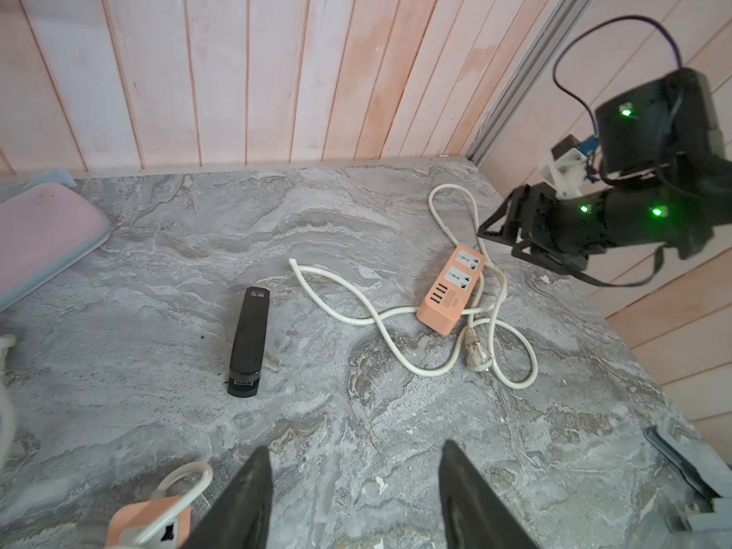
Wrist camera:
Measured from the camera, the point at (39, 330) is 26.4 centimetres away.
The distance from the camera to the point at (341, 74) is 47.2 centimetres.
The scene depth at the point at (605, 436) is 41.7 centimetres.
The straight-line distance between the point at (39, 330) and the point at (639, 199) is 54.1 centimetres.
From the lens, the point at (256, 433) is about 28.0 centimetres away.
From the lens, the point at (639, 199) is about 27.5 centimetres away.
In camera coordinates, the point at (8, 114) has a depth of 30.3 centimetres.
Seen from the camera, the point at (91, 48) lies at a depth of 30.5 centimetres.
